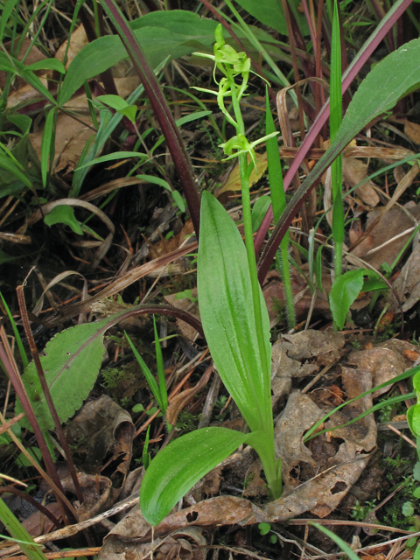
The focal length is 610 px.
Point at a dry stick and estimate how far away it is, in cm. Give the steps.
Pixel: (47, 392)
Opposite edges: (17, 287), (82, 502)
Span in the image = √((82 - 17)² + (502 - 287)²) = 225 px
Physical span ≈ 8.0 cm
Depth = focal length × physical span / span in the image = 610 × 8.0 / 225 = 21.7 cm
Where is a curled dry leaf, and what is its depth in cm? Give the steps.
Pixel: (308, 459)
Opposite edges: (285, 519), (362, 372)
Span in the image = √((362 - 285)² + (519 - 372)²) = 166 px
Physical span ≈ 6.2 cm
Depth = focal length × physical span / span in the image = 610 × 6.2 / 166 = 22.8 cm
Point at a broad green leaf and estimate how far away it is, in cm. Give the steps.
Pixel: (232, 315)
Opposite edges: (206, 192), (256, 430)
Span in the image = √((256 - 206)² + (430 - 192)²) = 243 px
Physical span ≈ 8.9 cm
Depth = focal length × physical span / span in the image = 610 × 8.9 / 243 = 22.3 cm
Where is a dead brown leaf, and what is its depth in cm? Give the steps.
Pixel: (102, 434)
Opposite edges: (94, 401), (124, 475)
Span in the image = √((124 - 94)² + (475 - 401)²) = 80 px
Physical span ≈ 3.5 cm
Depth = focal length × physical span / span in the image = 610 × 3.5 / 80 = 26.7 cm
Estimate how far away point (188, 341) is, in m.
0.295
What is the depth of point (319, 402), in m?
0.247
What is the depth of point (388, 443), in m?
0.232
